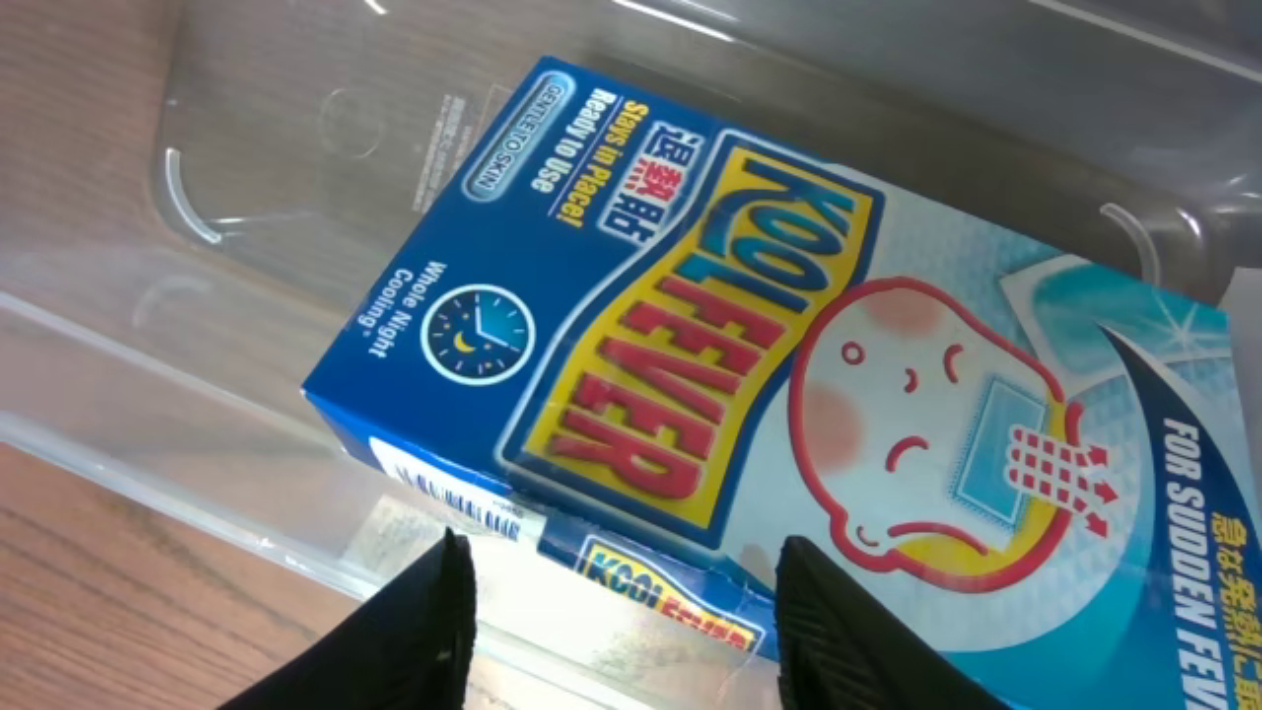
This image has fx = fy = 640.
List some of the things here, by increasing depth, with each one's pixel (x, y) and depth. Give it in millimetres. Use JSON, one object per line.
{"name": "blue Kool Fever box", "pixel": [649, 344], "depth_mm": 131}
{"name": "clear plastic container", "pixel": [300, 144], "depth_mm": 191}

